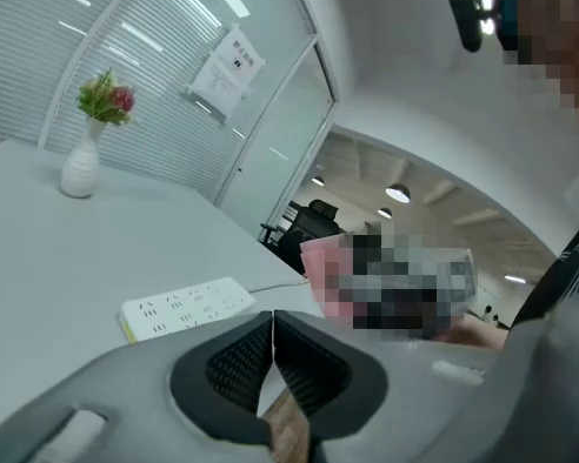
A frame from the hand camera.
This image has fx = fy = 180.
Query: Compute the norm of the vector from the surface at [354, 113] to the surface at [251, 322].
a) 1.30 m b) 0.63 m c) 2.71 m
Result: c)
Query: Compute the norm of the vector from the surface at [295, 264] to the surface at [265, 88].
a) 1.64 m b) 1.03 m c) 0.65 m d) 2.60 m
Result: a)
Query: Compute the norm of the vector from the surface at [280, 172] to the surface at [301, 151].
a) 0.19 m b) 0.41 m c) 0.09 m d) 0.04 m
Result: b)
